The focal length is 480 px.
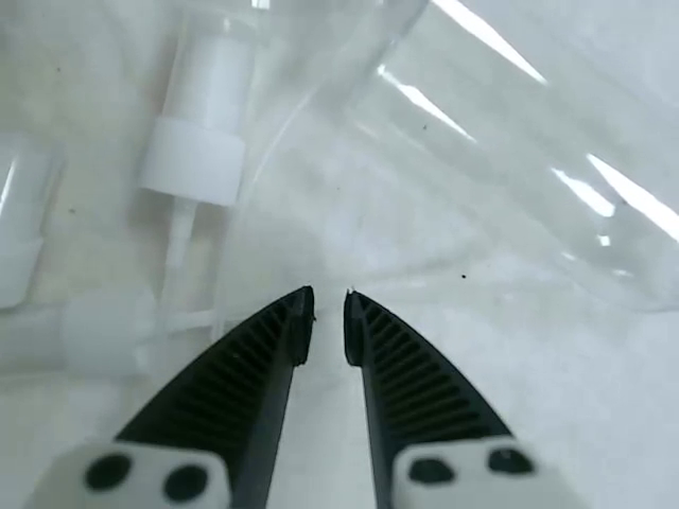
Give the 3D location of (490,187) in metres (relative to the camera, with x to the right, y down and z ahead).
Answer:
(0.044, -0.021, 0.148)

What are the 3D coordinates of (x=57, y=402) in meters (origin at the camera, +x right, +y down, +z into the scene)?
(-0.088, 0.045, 0.145)

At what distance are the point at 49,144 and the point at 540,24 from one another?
14.6 centimetres

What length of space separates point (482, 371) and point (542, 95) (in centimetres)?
8.8

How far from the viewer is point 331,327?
0.15 metres

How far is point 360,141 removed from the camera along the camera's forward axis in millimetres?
144

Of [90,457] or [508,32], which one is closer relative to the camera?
[90,457]

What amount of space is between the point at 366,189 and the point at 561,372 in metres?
0.09

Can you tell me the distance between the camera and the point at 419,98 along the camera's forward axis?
0.469ft

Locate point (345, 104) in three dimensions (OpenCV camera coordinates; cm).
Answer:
(-0.1, -4.4, 14.1)

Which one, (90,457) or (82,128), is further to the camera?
(82,128)

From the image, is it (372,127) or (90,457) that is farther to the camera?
(372,127)

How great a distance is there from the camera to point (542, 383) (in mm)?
158

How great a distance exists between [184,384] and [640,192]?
0.472ft

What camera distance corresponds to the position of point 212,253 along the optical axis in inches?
5.68

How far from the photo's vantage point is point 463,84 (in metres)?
0.14

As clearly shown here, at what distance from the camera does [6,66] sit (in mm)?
132

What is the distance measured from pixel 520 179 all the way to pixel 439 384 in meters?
0.08

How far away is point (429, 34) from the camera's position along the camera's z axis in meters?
0.14

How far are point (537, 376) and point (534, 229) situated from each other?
49mm

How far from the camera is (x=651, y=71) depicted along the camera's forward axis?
0.487 ft
